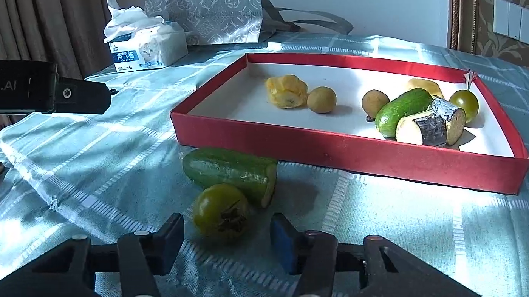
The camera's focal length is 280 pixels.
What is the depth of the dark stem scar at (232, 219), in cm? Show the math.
True size: about 1.5 cm
Edge pixels: (232, 203), (232, 230)
Size in the image = 230 - 203 = 27 px
Depth = focal length * true size / size in the image = 280 * 1.5 / 27 = 15.6 cm
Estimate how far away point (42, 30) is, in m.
0.77
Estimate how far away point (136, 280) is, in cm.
6.5
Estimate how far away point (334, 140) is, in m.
0.18
